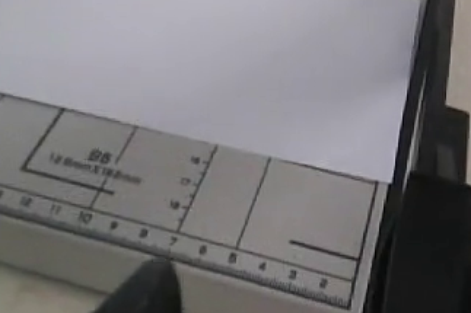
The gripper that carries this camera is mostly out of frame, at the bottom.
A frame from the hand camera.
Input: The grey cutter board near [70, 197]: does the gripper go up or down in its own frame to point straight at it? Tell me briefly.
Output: It's down in the gripper's frame.
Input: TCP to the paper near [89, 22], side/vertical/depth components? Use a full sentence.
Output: Along the gripper's own axes, the paper is offset from the fingertips by 9.4 centimetres to the left, 0.5 centimetres up and 19.1 centimetres forward.
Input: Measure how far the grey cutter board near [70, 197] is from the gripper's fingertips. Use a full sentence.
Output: Right now, the grey cutter board is 14.6 centimetres from the gripper tips.
